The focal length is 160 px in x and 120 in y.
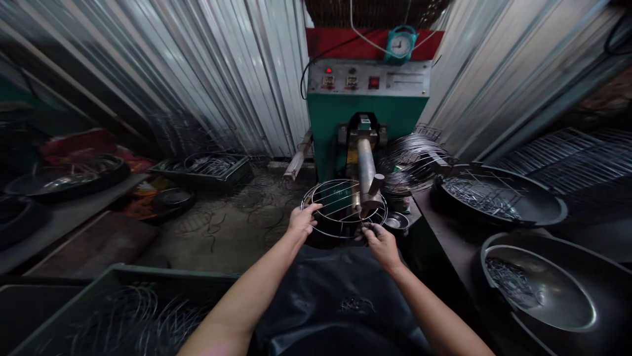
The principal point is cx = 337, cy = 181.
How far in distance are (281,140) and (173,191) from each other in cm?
105.5

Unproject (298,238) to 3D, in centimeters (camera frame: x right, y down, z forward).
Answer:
(-8.6, 16.7, 34.4)

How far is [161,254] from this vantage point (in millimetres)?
1035

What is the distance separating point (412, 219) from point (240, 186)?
1.46 m

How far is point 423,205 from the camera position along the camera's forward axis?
27.76 inches

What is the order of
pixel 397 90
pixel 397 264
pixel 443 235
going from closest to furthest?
pixel 397 264 < pixel 397 90 < pixel 443 235

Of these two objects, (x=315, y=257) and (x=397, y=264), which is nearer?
(x=397, y=264)

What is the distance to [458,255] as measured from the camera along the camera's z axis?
0.53 meters

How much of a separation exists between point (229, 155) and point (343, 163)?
1.13m

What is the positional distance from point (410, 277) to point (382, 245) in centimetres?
8.4

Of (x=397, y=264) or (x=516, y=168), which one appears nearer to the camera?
(x=397, y=264)

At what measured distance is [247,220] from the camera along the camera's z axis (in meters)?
1.19

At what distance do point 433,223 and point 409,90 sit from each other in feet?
2.08

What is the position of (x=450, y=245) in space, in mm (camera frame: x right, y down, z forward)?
(402, 307, 558)

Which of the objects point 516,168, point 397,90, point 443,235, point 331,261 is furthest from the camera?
point 516,168

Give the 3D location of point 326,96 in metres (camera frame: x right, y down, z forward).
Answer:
(-0.033, -0.327, 0.458)

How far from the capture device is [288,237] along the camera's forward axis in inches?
13.24

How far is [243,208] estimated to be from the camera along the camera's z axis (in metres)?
1.26

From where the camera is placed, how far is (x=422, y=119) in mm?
1143

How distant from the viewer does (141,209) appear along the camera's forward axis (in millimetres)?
1166

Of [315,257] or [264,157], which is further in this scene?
[264,157]

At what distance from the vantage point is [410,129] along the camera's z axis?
0.55 meters

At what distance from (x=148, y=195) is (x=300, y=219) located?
1640 millimetres
